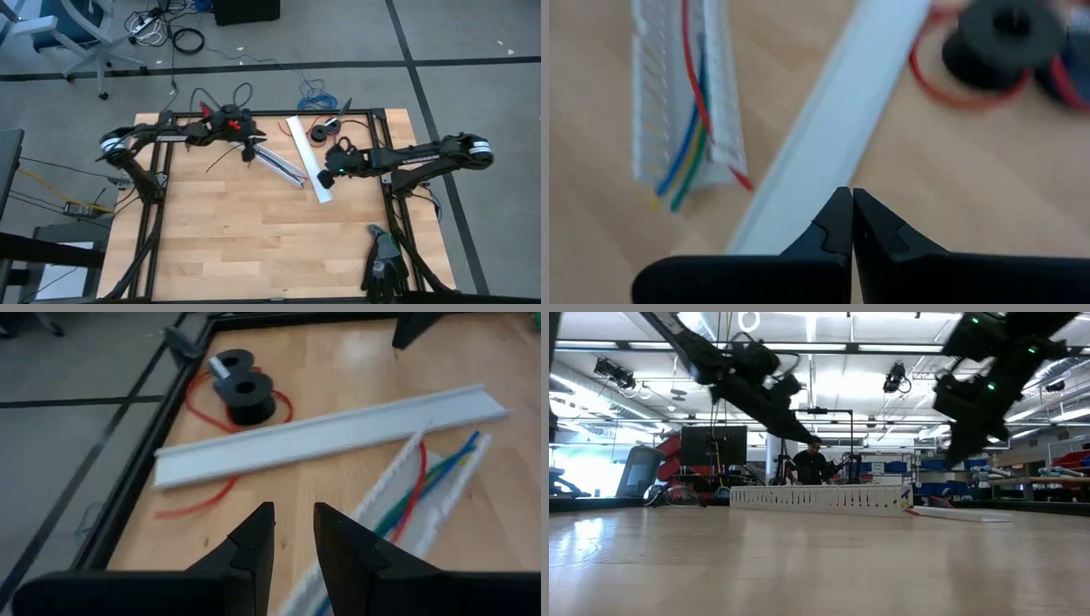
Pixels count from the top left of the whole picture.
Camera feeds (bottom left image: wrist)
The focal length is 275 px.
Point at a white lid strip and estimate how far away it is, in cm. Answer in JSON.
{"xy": [321, 439], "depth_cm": 30.8}
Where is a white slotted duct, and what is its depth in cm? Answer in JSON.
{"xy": [397, 494], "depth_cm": 25.5}
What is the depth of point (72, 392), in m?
1.858
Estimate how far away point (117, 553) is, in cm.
25.5
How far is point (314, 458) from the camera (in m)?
0.295
